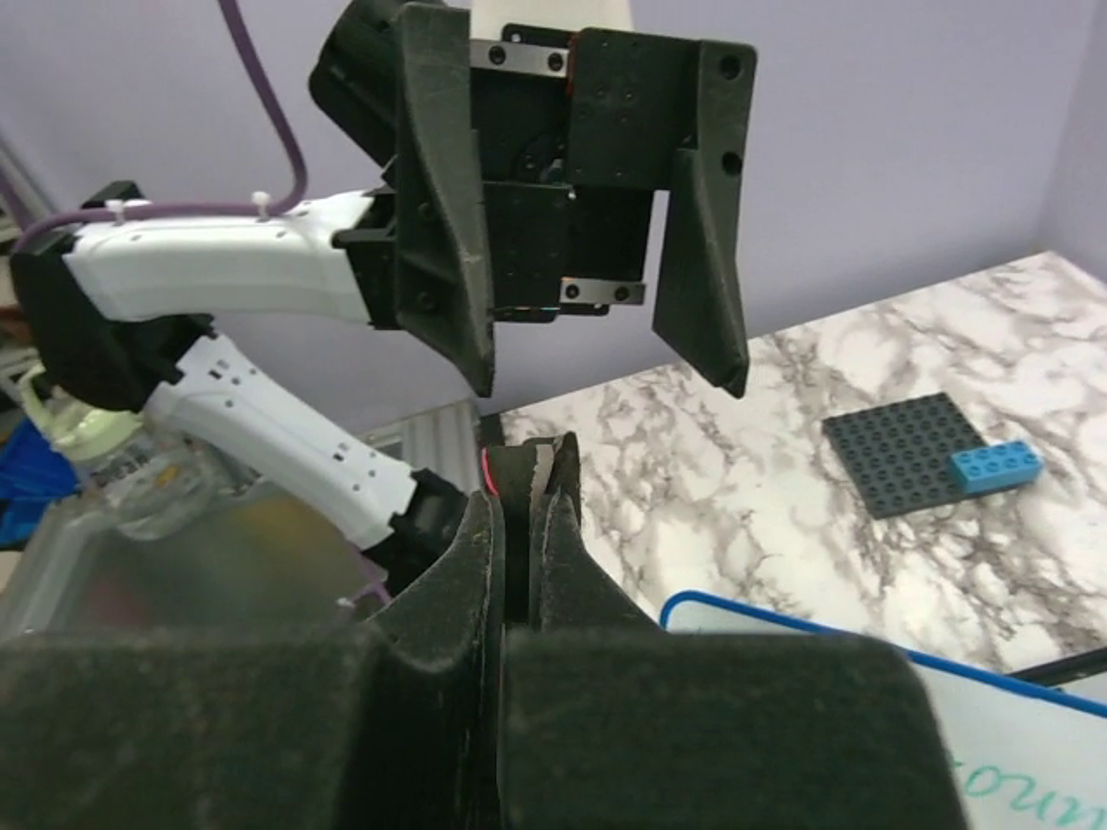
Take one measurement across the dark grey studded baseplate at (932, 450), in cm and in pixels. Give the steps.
Physical size ≈ 12.6 cm
Opposite edges: (847, 470), (980, 439)
Size in pixels = √((980 - 847)² + (470 - 439)²) = 137 px
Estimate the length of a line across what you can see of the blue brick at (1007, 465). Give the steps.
Physical size ≈ 6.9 cm
Opposite edges: (955, 476), (1038, 459)
Size in pixels = √((1038 - 955)² + (476 - 459)²) = 85 px
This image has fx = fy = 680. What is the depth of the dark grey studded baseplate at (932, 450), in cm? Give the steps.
Depth = focal length × physical size / size in pixels = 680 × 12.6 / 137 = 62.5 cm
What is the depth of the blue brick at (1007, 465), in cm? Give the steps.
Depth = focal length × physical size / size in pixels = 680 × 6.9 / 85 = 55.2 cm
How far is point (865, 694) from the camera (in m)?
0.033
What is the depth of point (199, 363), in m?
0.467
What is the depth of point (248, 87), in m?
0.596
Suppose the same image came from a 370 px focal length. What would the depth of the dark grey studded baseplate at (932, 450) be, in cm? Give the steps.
Depth = focal length × physical size / size in pixels = 370 × 12.6 / 137 = 34.0 cm
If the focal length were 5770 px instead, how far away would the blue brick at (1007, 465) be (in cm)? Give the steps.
Depth = focal length × physical size / size in pixels = 5770 × 6.9 / 85 = 468.4 cm
